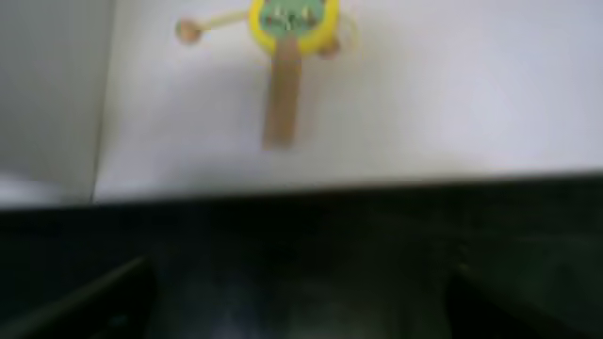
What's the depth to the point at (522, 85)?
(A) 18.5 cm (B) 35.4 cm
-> A
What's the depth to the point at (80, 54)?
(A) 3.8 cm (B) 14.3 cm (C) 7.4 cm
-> B
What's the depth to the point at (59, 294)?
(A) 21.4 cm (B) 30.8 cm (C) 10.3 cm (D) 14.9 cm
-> A
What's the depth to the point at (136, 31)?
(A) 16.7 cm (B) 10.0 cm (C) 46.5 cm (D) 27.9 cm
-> A
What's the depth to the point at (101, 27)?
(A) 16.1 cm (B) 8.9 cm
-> A
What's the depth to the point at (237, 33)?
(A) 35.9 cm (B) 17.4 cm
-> B
